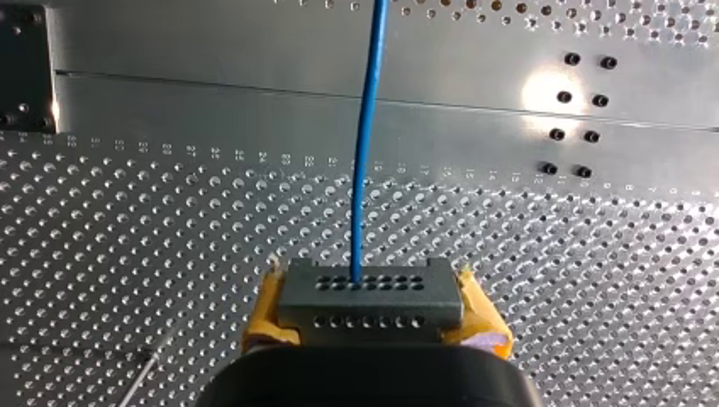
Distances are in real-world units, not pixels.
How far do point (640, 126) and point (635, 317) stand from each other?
0.600 feet

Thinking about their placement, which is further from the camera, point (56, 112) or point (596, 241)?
point (596, 241)

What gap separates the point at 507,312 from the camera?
1.587 feet

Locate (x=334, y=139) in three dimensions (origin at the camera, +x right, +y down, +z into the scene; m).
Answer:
(-0.023, -0.066, 0.432)

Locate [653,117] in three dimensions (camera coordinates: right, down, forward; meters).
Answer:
(0.244, -0.084, 0.429)

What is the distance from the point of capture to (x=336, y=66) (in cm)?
41.3

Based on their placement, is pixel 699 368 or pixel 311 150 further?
pixel 699 368

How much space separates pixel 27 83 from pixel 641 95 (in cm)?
50.0

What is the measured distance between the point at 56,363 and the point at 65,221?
0.15 metres

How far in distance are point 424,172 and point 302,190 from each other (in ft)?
0.35

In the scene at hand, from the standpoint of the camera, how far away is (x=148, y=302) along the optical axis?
0.48m

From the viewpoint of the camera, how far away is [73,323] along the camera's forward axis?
0.48 meters

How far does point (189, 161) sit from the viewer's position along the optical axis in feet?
1.43

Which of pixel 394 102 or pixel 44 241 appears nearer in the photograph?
pixel 394 102

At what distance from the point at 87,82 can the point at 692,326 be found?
58.5cm

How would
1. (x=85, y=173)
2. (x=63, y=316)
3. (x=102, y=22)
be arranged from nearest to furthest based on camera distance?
1. (x=102, y=22)
2. (x=85, y=173)
3. (x=63, y=316)

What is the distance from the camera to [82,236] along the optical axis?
1.504 feet

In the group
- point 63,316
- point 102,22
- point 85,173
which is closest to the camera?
point 102,22

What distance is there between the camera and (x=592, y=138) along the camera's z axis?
43.1 centimetres

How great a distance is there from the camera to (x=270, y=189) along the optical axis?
44.4 centimetres

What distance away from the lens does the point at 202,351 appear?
0.49m

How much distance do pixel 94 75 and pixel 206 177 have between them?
11.8 cm

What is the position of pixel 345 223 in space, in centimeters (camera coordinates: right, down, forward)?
(-1.5, 0.5, 45.5)
